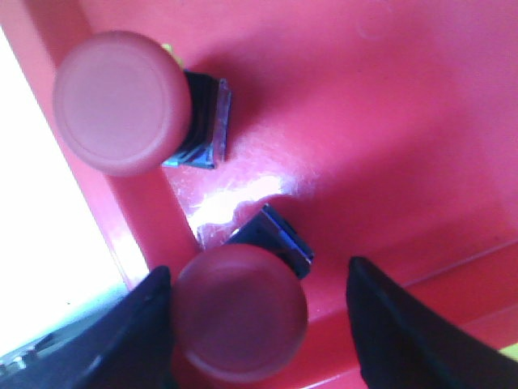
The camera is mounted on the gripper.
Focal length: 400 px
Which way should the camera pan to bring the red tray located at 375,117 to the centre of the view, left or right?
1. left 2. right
2

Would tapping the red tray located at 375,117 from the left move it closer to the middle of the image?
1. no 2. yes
1

